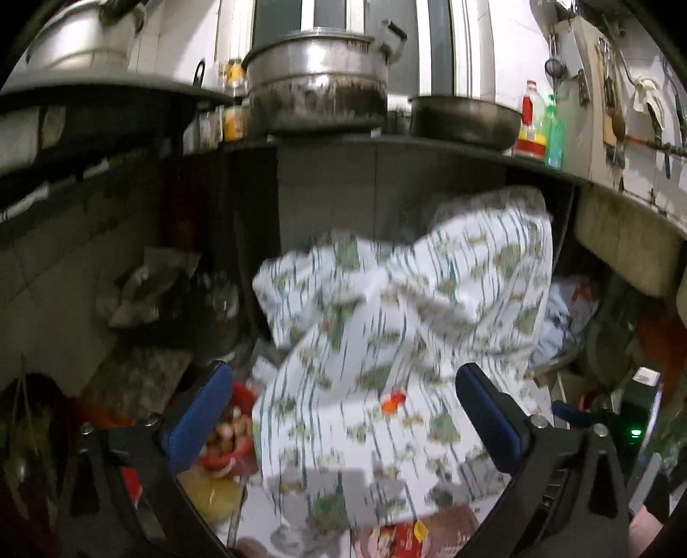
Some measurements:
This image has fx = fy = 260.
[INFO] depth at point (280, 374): 41.7 centimeters
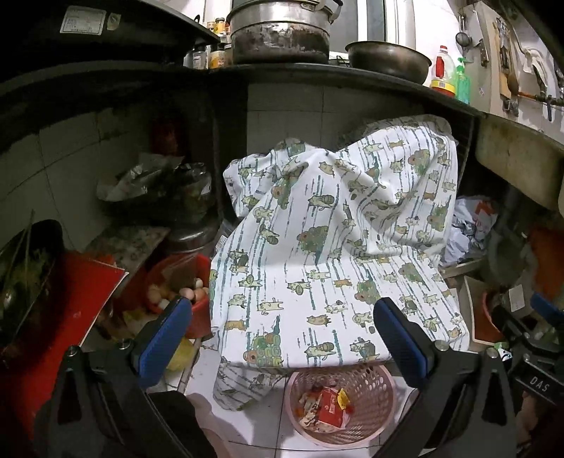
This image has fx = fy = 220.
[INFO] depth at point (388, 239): 55.3 centimeters
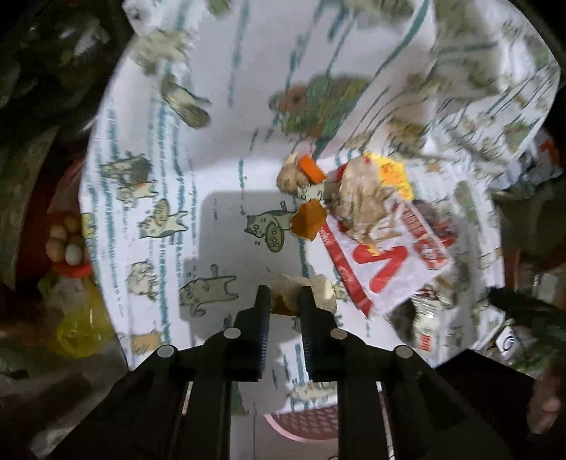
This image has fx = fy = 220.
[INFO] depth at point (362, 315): 18.5 centimeters
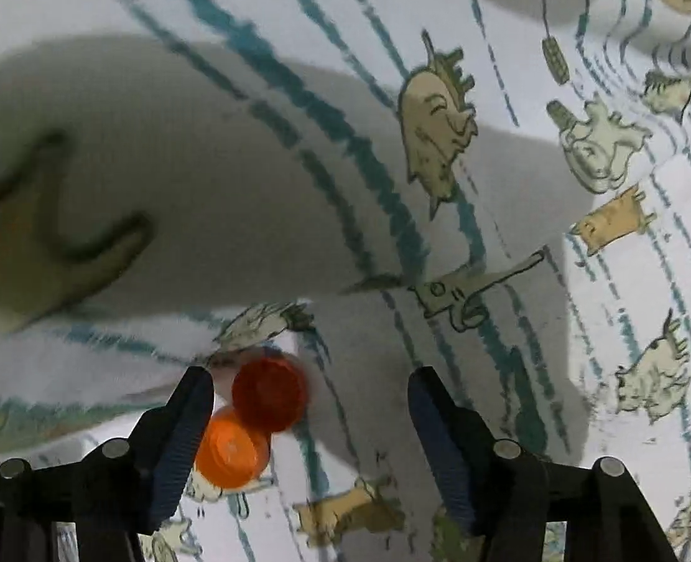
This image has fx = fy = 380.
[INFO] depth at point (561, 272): 12.7 centimeters
